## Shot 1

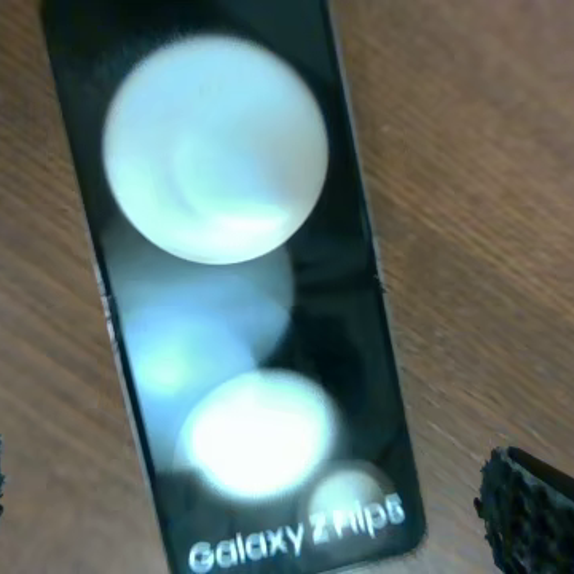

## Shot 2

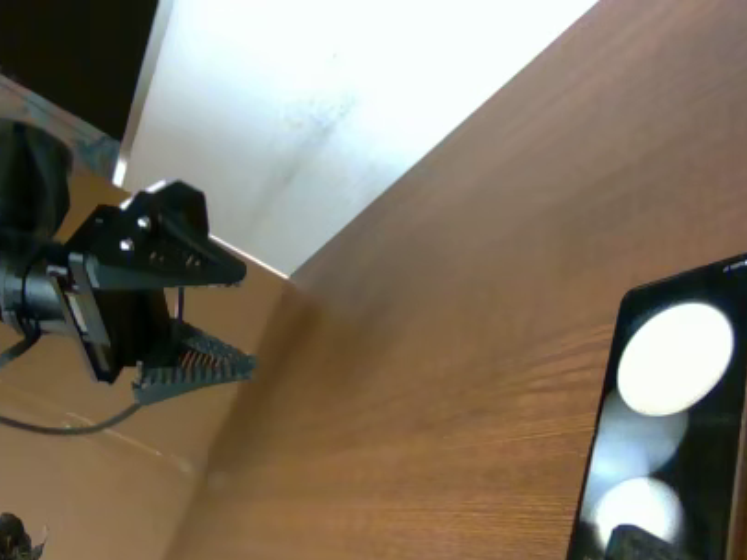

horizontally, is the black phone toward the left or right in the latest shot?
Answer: right
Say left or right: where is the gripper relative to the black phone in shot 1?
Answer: right
